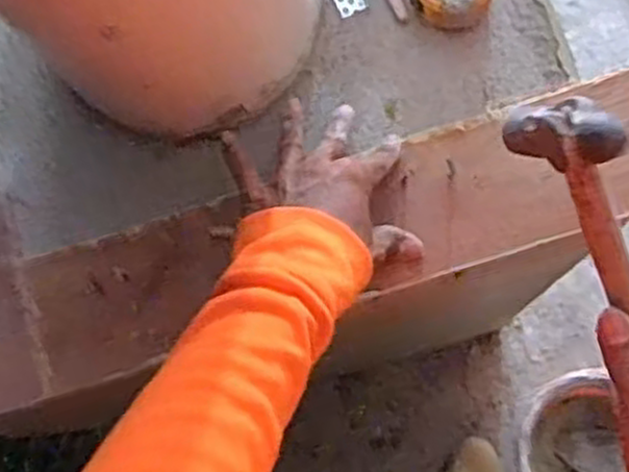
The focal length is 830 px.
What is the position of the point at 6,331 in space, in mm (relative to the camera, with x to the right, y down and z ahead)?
(-226, 71, 628)

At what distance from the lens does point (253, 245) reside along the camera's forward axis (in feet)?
1.67

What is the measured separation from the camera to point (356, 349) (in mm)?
1367

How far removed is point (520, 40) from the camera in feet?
2.10

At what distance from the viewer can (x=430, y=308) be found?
1.38m

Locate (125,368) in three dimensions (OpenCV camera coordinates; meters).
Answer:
(-0.138, 0.097, 0.623)

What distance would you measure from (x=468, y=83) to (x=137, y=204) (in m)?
0.29

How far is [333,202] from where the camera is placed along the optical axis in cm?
52.6

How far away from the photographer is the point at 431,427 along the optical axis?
1.39 m

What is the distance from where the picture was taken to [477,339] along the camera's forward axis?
1393 mm

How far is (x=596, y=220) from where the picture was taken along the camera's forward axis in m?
0.42

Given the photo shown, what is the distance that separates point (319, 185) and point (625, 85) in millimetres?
257

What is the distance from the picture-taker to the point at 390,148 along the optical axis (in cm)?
61.0

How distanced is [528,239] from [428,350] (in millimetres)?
804

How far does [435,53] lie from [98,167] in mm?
295

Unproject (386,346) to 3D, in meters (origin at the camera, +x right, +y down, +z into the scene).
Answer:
(0.125, 0.183, 1.380)
